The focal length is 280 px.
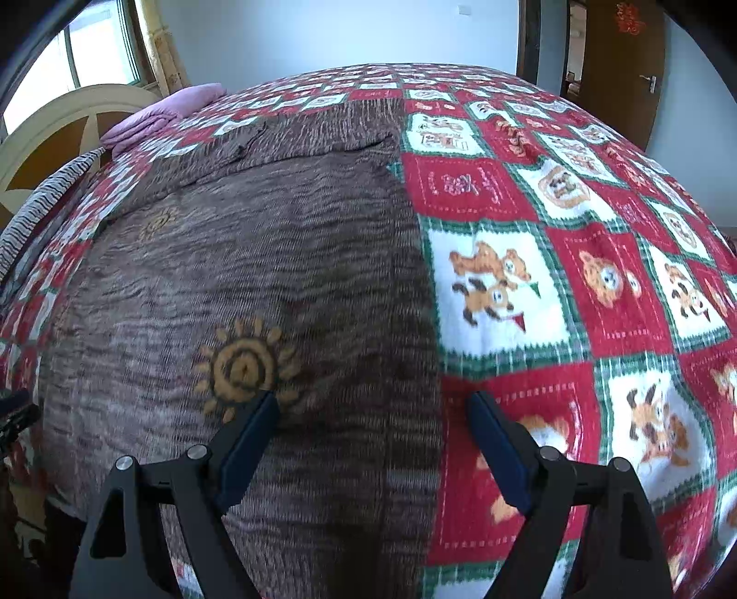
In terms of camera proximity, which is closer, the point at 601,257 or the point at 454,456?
the point at 454,456

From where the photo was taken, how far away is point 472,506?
91 mm

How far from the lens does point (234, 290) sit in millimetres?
144

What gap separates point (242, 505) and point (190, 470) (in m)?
0.057

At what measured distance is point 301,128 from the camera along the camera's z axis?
27.9cm

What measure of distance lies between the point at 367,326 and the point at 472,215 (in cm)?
10.5

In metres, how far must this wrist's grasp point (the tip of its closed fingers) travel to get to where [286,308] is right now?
0.058

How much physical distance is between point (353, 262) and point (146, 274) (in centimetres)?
16.9

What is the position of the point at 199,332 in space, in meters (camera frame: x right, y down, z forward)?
(-0.093, 0.009, 0.133)

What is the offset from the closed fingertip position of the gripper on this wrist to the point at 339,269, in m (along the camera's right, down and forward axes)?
(-0.017, -0.060, 0.013)

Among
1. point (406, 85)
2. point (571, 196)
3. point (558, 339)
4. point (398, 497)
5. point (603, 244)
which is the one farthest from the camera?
point (406, 85)

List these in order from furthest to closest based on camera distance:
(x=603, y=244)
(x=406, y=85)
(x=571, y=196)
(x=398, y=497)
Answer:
1. (x=406, y=85)
2. (x=571, y=196)
3. (x=603, y=244)
4. (x=398, y=497)

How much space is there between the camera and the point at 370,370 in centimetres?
11.6

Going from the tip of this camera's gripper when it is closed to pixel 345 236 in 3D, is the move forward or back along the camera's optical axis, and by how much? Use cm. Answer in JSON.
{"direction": "forward", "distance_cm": 2.5}

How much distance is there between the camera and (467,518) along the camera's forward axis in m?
0.089

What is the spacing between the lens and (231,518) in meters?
0.092

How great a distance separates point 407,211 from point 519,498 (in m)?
0.152

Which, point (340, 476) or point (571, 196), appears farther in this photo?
point (571, 196)

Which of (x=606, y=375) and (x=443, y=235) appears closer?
(x=606, y=375)

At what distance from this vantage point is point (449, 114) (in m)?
0.305

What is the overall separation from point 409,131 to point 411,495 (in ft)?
1.053

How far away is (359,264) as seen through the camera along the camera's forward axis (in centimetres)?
14.3

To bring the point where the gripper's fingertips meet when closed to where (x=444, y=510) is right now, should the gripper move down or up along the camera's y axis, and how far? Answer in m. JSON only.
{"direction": "down", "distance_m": 0.041}

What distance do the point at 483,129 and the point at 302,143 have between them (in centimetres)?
21.3

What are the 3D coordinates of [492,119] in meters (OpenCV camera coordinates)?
(0.165, -0.268, 0.289)

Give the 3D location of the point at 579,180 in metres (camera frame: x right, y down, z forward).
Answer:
(0.176, -0.114, 0.168)

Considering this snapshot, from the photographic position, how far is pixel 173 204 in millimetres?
233
